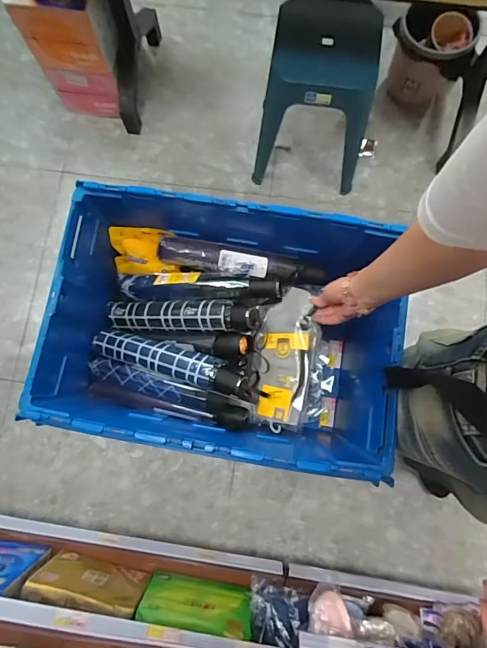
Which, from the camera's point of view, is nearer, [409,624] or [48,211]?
[409,624]

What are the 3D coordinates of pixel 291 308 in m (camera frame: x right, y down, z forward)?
(0.087, -0.029, 0.725)

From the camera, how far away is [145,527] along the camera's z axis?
127.1 cm

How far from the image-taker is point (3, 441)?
130.6 centimetres

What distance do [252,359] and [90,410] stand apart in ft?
0.97

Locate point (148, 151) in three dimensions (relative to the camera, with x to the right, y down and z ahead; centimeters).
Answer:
(-35.2, -63.8, 147.8)

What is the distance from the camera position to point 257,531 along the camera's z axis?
50.10 inches

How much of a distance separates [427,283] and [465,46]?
127.0 centimetres

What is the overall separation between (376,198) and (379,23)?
0.55 m

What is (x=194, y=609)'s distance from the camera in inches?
37.21

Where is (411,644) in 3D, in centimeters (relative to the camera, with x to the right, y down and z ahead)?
(41.2, 78.9, 98.5)

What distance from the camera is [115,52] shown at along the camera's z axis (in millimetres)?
1238

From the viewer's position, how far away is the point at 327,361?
909 mm

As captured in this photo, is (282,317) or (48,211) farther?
(48,211)

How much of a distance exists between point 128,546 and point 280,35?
144.8 cm

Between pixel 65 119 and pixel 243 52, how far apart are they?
0.71 m

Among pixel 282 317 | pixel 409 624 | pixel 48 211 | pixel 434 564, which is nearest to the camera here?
pixel 282 317

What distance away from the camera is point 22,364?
1365mm

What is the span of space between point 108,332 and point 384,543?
3.614 ft

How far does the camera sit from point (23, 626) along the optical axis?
0.81 metres

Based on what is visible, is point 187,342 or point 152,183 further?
point 152,183

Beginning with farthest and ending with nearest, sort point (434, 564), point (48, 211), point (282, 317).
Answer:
point (48, 211), point (434, 564), point (282, 317)

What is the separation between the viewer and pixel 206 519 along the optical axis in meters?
1.29
